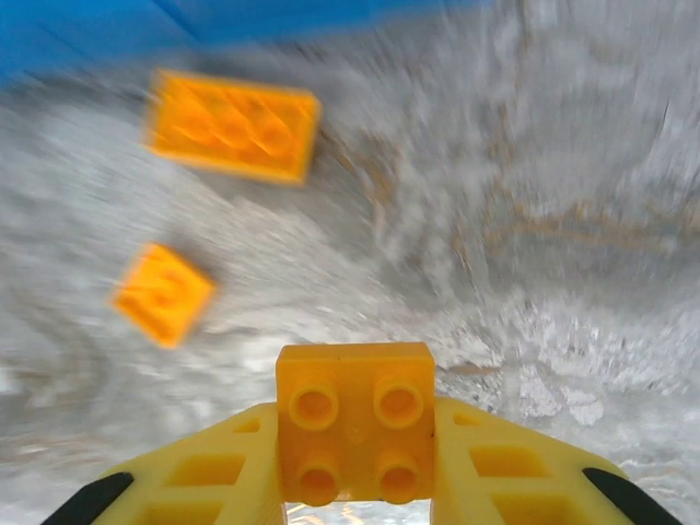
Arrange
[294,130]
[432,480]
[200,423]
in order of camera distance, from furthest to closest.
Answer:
[200,423] > [294,130] > [432,480]

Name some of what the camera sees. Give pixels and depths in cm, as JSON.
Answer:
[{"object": "square orange brick", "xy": [356, 420], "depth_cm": 8.2}]

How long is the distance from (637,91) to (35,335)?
27.6cm

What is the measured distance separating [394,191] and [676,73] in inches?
4.54

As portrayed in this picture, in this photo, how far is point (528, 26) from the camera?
0.556 feet

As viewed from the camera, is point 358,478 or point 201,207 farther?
point 201,207

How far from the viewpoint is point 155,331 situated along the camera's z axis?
0.572 ft

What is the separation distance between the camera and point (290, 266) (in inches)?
7.04

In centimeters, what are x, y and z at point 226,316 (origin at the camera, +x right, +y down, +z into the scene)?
(-5.3, 2.3, 18.2)

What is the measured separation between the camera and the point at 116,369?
18.8 centimetres

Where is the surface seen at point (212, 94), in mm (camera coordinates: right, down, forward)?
(-53, -65, 164)

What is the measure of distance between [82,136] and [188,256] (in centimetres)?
7.8

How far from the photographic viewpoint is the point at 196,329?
0.601 feet

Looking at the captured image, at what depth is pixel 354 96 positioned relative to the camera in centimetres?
17.8

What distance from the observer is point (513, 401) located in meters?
0.164

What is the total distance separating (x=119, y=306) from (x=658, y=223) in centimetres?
21.4

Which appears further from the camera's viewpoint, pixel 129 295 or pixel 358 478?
pixel 129 295

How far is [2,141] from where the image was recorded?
20.2 centimetres
